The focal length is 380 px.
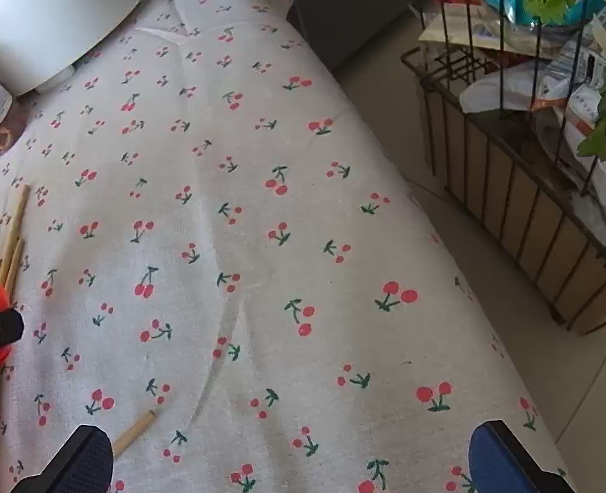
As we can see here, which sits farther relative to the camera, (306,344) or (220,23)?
(220,23)

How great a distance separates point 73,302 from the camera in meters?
0.235

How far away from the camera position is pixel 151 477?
17.6 centimetres

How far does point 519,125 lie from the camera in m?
0.333

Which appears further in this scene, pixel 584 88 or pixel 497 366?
pixel 584 88

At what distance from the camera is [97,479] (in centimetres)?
9.2

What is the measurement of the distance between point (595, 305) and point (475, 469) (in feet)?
1.027

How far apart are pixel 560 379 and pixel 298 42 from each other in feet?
1.427

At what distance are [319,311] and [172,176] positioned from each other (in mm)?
128

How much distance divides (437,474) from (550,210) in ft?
0.849

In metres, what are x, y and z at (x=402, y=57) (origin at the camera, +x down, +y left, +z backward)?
(-0.181, -0.095, -0.401)

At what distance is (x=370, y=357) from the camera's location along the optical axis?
0.178m

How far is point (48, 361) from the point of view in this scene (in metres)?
0.220

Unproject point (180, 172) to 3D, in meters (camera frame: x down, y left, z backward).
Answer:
(-0.044, 0.072, -0.260)

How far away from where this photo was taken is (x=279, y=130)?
0.835 ft

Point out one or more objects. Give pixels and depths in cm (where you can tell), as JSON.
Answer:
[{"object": "tablecloth", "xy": [292, 249], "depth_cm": 21.4}, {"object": "wire rack", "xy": [598, 157]}]

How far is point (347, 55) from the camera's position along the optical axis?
679 mm
